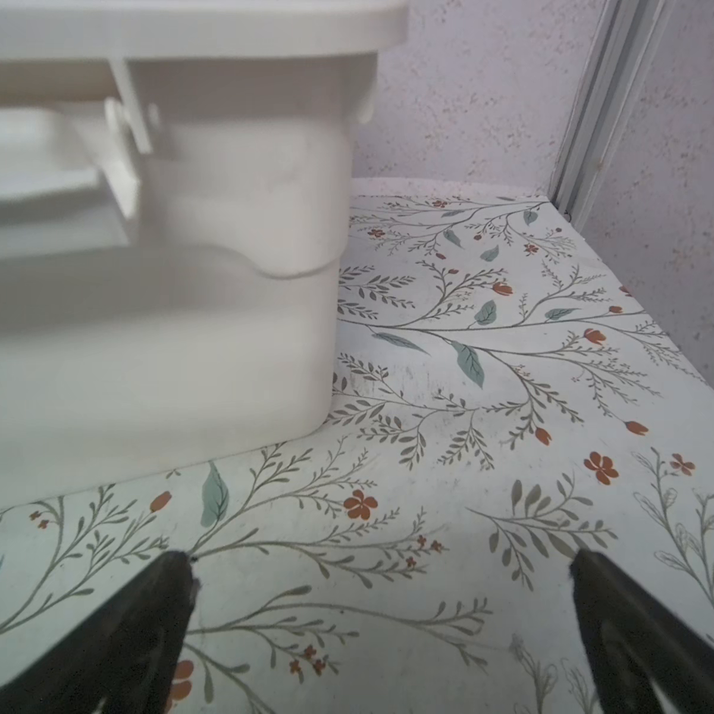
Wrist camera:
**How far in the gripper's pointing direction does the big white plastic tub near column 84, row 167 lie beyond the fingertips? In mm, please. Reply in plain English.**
Moving straight along its axis, the tool tip reaches the level of the big white plastic tub near column 84, row 167 after 36 millimeters.

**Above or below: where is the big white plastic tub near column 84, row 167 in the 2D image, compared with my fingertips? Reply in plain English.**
In the 2D image, the big white plastic tub near column 84, row 167 is above the fingertips.

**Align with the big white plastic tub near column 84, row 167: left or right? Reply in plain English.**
To center on the big white plastic tub near column 84, row 167, the arm must translate left.

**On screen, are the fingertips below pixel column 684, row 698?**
No.

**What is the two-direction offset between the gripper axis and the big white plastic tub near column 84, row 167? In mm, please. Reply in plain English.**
In the gripper's frame, pointing the fingers straight at the big white plastic tub near column 84, row 167 calls for a shift of 66 millimeters to the left and 81 millimeters up.

